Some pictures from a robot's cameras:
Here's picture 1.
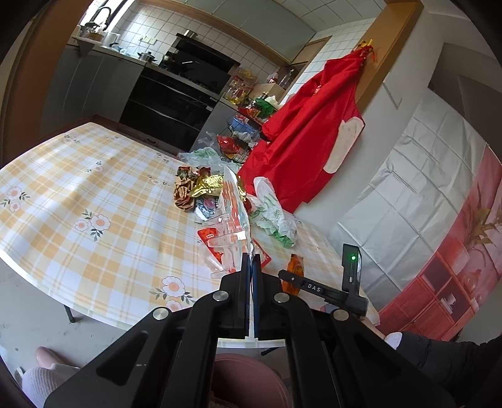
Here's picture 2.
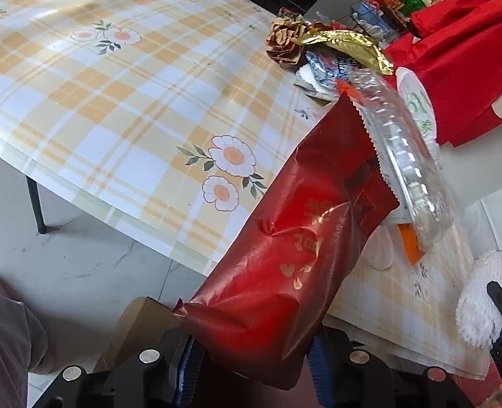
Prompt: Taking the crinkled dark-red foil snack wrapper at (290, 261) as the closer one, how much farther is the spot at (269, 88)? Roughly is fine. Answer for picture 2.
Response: 20 cm

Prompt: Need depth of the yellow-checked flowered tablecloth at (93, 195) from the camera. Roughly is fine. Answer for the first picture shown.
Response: 29 cm

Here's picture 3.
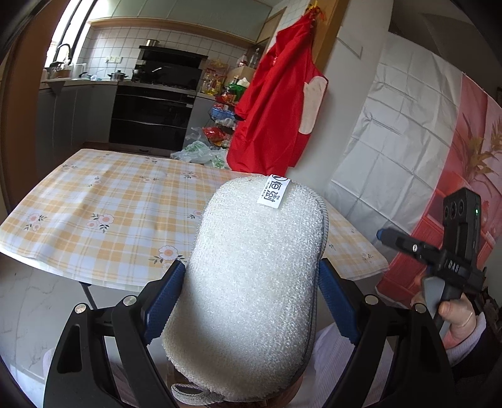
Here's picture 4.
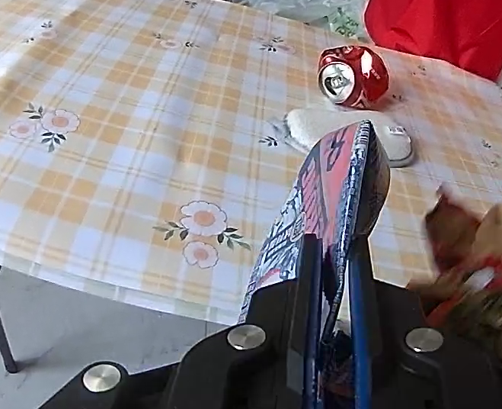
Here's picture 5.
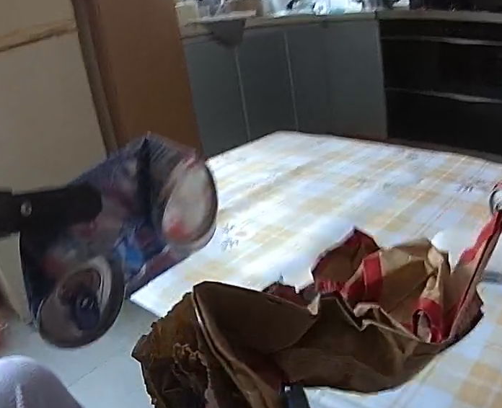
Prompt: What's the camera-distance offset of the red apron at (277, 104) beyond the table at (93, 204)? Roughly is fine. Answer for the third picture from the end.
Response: 36 cm

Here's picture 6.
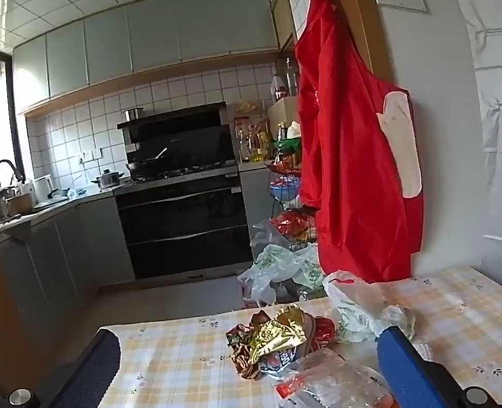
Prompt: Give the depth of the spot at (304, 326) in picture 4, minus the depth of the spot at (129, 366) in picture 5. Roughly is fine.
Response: -98 cm

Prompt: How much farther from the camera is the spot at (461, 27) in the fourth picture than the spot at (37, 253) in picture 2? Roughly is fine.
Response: 29 cm

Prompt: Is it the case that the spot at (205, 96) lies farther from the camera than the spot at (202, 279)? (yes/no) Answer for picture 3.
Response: yes

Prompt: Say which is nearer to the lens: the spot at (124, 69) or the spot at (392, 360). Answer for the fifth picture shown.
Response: the spot at (392, 360)

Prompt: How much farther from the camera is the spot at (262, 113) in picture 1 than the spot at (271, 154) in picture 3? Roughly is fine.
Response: 55 cm

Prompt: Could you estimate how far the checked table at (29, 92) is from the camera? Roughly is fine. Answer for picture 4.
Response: 44 cm

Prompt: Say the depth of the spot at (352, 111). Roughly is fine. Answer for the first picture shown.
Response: 66 cm

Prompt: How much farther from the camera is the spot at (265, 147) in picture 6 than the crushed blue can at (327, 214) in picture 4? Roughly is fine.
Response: 218 cm

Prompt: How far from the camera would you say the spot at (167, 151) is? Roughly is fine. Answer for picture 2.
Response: 17 cm

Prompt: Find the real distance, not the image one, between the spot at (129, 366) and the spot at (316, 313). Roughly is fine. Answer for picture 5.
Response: 107 cm

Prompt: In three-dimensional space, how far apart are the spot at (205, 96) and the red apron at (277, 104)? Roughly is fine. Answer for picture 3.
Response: 140 cm

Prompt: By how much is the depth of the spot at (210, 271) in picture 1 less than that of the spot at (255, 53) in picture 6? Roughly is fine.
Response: 194 cm

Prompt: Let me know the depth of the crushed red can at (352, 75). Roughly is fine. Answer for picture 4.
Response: 56 cm

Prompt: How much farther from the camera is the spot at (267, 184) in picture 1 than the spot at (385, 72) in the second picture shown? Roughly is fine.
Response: 32 cm

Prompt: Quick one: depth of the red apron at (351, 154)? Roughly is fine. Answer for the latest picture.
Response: 79 cm

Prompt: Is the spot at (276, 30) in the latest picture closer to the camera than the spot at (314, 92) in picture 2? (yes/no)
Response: no

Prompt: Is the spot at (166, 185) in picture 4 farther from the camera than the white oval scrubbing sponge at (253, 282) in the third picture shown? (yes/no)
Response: yes

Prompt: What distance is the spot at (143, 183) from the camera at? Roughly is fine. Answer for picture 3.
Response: 52 cm

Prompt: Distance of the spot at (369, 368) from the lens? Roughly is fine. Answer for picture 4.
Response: 8 cm

